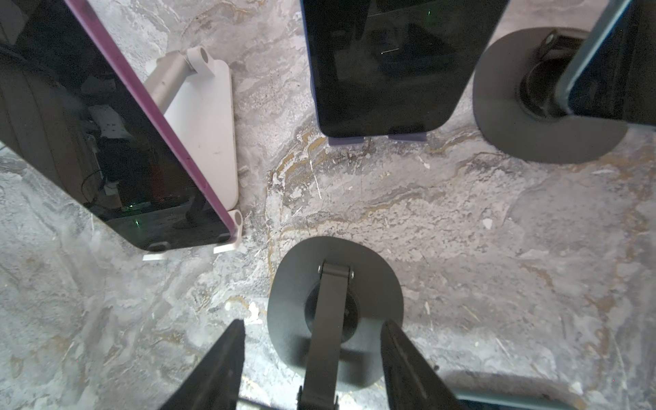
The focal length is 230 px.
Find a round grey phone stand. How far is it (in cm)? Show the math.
Location: (522, 121)
Edge pixels: (512, 32), (568, 163)
Size in pixels = sqrt((568 - 512)^2 + (163 - 32)^2) = 142 px
Real size: about 8.4 cm
Distance = focal length * real size / size in pixels = 230 * 8.4 / 142 = 13.6 cm
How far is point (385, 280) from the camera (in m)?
0.140
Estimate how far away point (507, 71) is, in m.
0.144
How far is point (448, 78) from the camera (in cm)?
10.3
